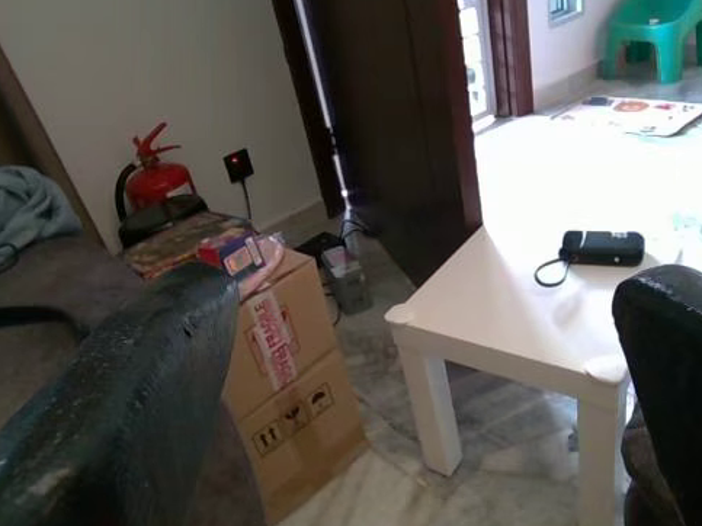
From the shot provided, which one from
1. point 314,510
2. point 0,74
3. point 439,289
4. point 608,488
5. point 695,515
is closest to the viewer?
point 695,515

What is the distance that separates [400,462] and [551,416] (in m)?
0.30

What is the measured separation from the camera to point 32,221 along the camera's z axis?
876 millimetres

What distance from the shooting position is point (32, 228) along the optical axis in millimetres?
875

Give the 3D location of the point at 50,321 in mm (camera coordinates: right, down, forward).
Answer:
(-318, 63, 637)

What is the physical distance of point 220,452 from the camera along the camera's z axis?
680mm

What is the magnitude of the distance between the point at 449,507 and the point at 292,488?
0.905ft

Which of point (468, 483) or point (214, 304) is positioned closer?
point (214, 304)

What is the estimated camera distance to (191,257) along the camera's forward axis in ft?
3.29

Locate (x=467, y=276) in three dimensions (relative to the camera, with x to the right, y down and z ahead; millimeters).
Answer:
(193, 24, 957)

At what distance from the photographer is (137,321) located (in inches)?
3.00

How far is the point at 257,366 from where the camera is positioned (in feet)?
3.10

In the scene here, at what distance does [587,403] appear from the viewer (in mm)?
742

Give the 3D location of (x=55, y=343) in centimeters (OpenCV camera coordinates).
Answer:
(-29.5, 8.1, 60.2)

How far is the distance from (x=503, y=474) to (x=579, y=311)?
37.5 cm

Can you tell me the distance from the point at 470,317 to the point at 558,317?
5.03 inches

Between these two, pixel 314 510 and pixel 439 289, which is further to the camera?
pixel 314 510

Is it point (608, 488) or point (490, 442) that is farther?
point (490, 442)

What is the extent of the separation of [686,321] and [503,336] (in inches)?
30.06

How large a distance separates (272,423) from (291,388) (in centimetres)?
6.4

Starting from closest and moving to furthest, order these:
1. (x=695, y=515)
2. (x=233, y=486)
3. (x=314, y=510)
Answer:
(x=695, y=515) → (x=233, y=486) → (x=314, y=510)

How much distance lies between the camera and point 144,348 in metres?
0.07

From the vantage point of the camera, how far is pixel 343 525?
1019mm
